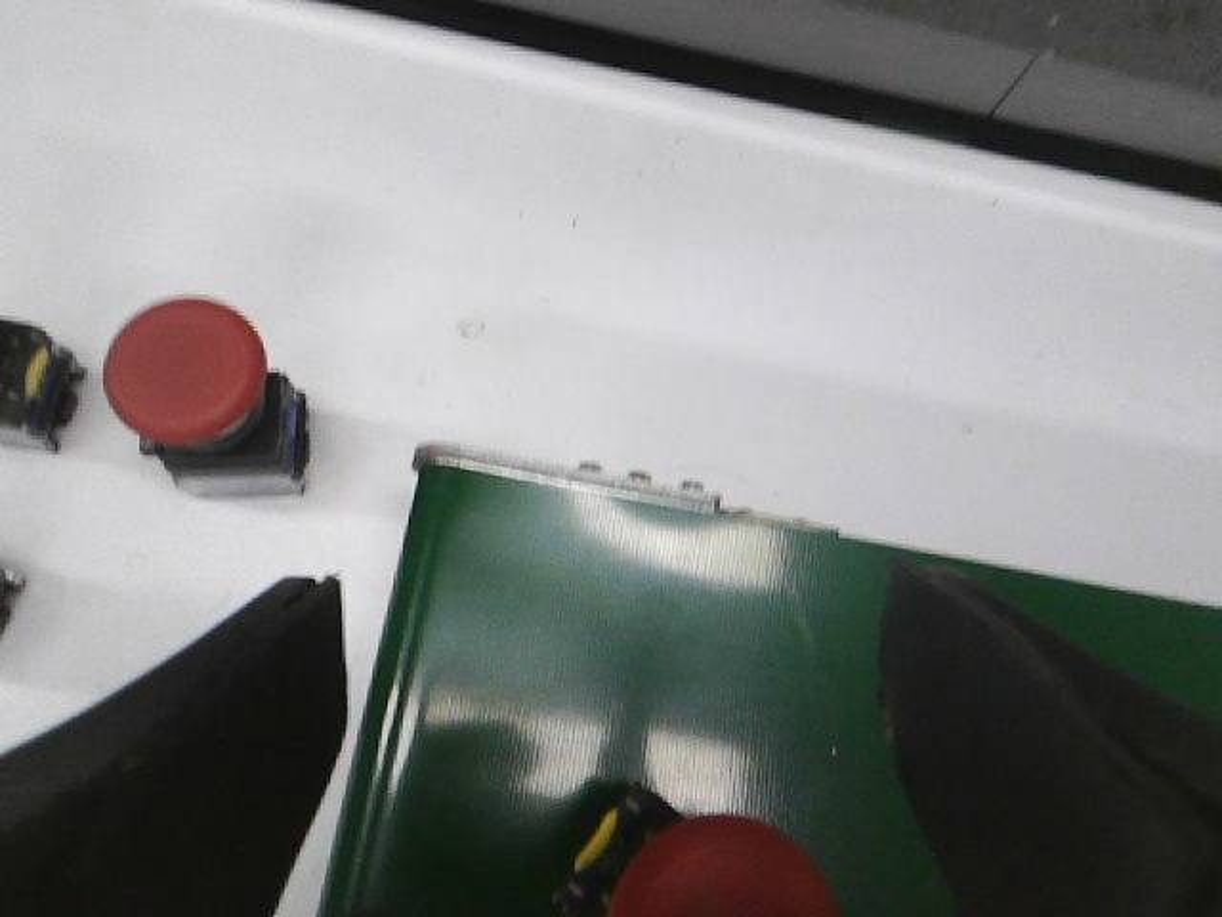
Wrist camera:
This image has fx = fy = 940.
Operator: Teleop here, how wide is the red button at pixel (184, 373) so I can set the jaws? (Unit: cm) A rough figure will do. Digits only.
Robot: 4
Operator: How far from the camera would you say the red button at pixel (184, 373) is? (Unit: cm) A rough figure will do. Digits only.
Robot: 23
